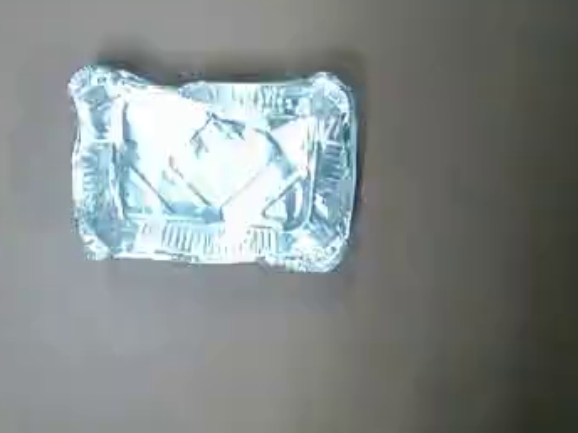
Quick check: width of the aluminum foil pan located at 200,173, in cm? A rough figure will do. It's about 15 cm across.
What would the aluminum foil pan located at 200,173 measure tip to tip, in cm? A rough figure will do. About 23 cm, I think.
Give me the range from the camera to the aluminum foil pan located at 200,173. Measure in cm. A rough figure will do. About 55 cm.
